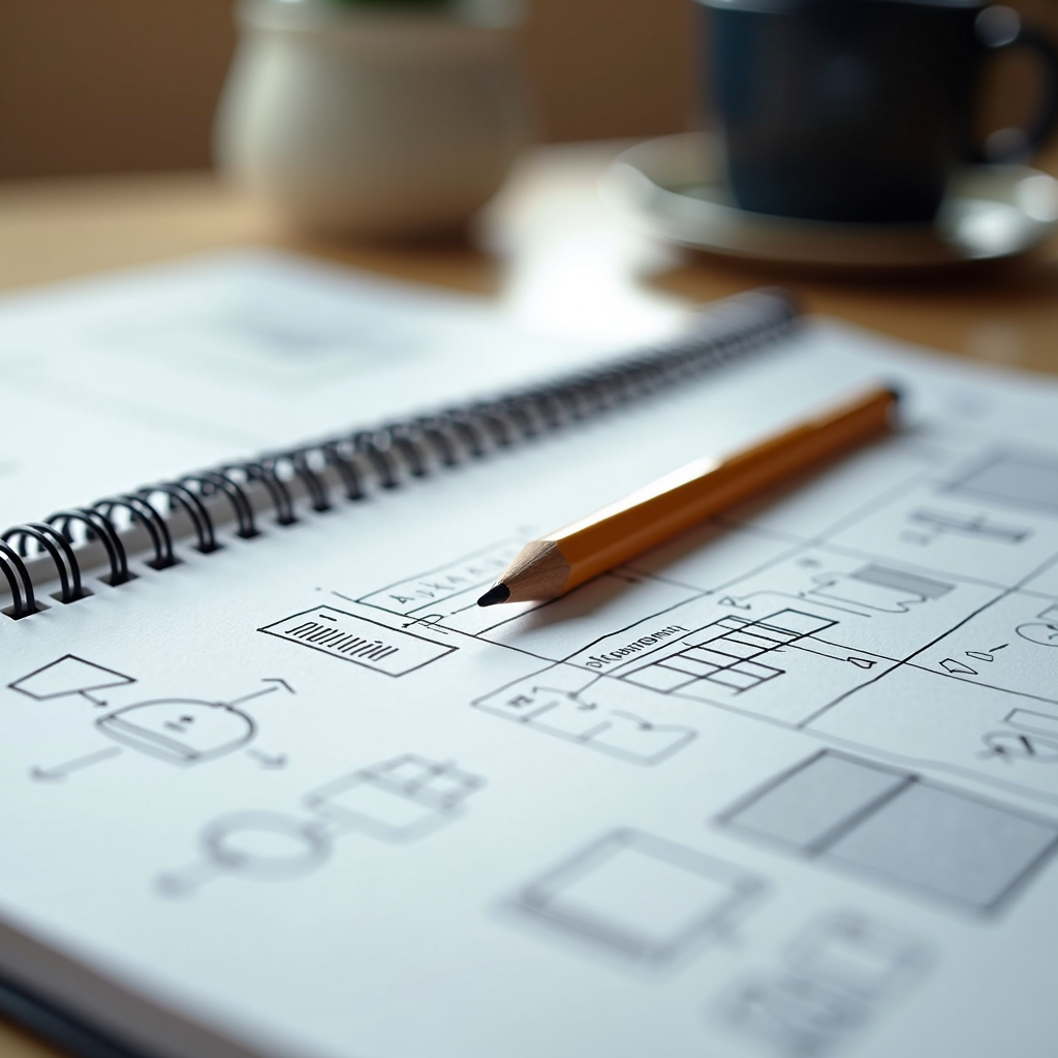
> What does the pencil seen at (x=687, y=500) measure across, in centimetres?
0.8
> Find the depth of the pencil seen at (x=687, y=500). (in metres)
0.338
